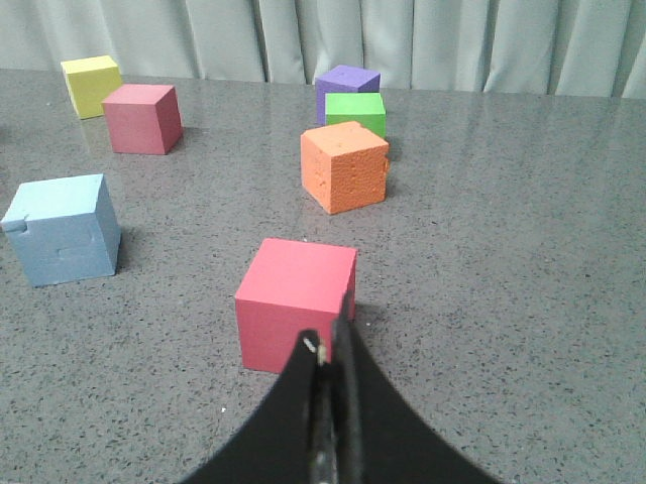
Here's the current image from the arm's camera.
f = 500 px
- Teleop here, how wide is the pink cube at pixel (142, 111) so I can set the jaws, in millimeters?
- I'd put it at 82 mm.
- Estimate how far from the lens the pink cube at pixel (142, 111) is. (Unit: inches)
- Its depth is about 21.2 in.
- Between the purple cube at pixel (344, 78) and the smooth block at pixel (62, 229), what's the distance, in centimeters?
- I'd say 37.2 cm.
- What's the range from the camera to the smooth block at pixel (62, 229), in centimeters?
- 36.0 cm, roughly.
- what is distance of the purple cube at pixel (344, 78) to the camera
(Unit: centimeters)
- It's 60.2 cm away.
